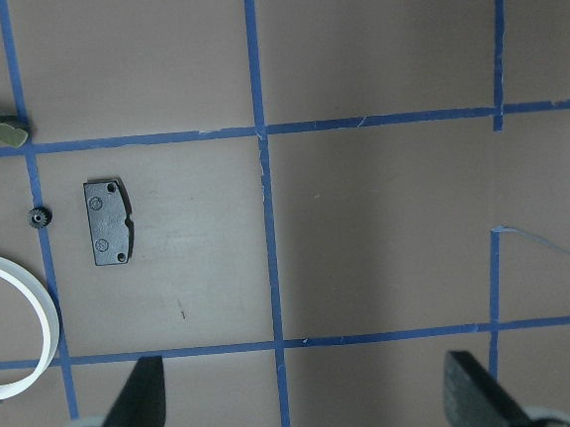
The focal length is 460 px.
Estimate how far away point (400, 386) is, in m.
0.524
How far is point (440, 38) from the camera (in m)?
0.454
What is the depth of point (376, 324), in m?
0.510
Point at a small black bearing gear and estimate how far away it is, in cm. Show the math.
Pixel: (39, 216)
Edges: (29, 220), (52, 214)
Span in the image = sqrt((52 - 29)**2 + (220 - 214)**2) = 24 px
Physical span ~ 2.3 cm
Depth = focal length * physical span / span in the image = 460 * 2.3 / 24 = 44.1 cm
